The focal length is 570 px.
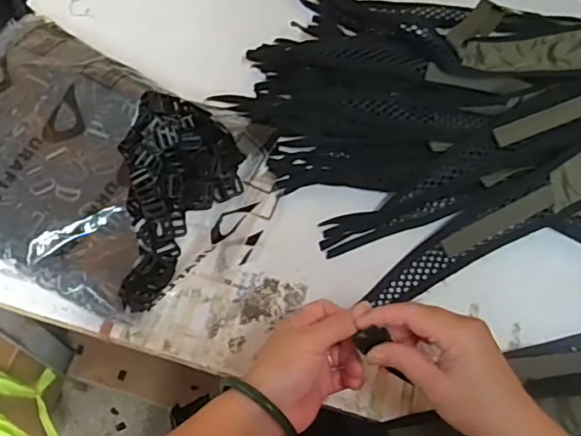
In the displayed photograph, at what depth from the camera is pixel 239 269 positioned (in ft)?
1.976

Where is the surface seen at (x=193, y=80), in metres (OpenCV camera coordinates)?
(-0.121, -0.168, 0.705)

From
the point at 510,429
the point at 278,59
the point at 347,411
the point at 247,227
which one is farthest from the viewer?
the point at 278,59

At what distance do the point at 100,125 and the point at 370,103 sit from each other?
11.73 inches

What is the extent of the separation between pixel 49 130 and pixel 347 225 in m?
0.335

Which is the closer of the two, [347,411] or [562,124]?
[347,411]

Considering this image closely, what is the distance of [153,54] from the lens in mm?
722

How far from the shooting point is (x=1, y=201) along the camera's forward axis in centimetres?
56.2

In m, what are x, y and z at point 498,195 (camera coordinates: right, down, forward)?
(0.220, -0.023, 0.637)

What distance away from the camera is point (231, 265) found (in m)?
0.602

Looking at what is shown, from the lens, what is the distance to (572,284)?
0.643 meters

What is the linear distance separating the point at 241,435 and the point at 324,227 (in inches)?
11.51

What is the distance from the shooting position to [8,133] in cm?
59.6

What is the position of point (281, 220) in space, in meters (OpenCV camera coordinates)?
(-0.011, 0.003, 0.634)

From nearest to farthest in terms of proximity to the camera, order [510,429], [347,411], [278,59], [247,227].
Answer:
[510,429], [347,411], [247,227], [278,59]

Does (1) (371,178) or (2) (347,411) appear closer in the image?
(2) (347,411)

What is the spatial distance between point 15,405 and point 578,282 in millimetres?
930

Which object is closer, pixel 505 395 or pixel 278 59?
pixel 505 395

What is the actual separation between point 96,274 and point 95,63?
24.1 cm

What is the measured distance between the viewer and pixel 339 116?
65.4 cm

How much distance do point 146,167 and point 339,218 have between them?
0.220 meters

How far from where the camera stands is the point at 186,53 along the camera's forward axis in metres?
0.725

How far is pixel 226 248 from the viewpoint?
1.991 ft
